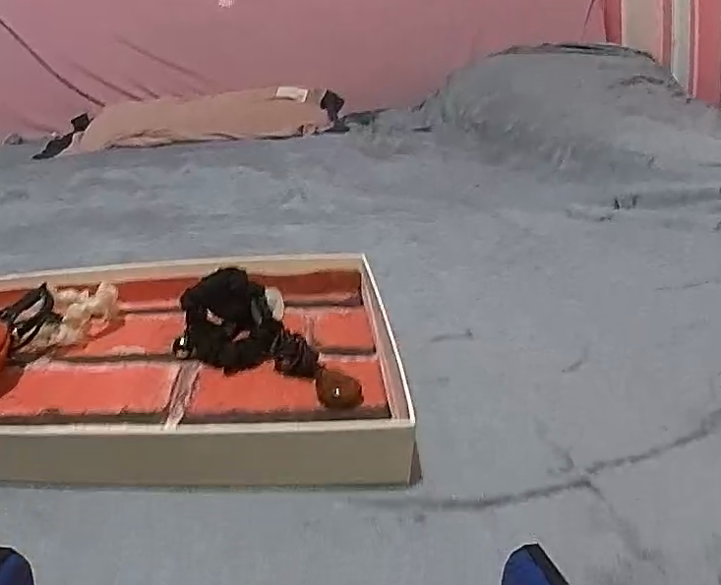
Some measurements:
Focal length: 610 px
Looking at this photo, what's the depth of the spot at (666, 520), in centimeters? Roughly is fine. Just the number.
24
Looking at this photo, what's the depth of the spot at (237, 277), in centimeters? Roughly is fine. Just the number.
37
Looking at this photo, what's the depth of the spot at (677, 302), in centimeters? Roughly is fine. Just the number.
47
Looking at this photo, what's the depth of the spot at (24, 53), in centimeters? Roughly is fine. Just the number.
161
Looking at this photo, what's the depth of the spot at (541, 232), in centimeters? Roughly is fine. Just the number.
68
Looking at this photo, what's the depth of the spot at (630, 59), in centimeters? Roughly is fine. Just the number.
153
